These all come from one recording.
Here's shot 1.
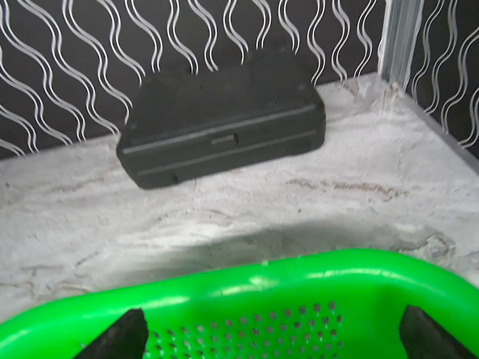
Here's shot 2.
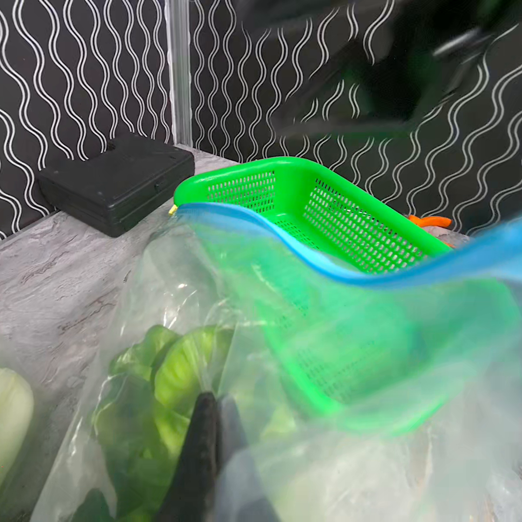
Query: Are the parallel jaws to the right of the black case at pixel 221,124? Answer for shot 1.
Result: yes
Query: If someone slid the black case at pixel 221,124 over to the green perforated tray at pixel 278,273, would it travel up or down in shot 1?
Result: down
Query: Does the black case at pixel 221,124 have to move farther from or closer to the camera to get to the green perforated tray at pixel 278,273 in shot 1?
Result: closer
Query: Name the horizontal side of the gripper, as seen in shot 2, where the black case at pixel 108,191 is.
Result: left
